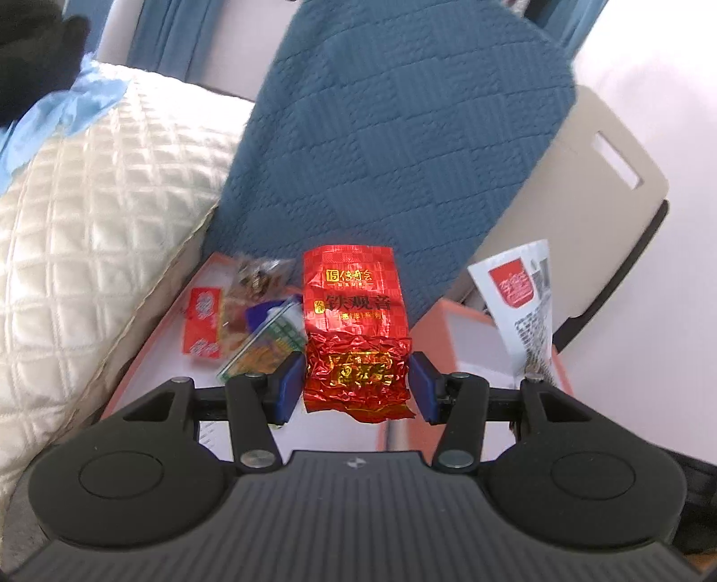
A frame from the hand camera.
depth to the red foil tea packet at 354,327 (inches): 5.9
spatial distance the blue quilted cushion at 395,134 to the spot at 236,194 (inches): 8.8
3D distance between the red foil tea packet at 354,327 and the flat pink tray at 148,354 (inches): 12.9
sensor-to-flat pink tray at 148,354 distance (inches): 13.6
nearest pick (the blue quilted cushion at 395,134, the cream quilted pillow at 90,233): cream quilted pillow
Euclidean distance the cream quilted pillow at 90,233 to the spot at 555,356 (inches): 30.1
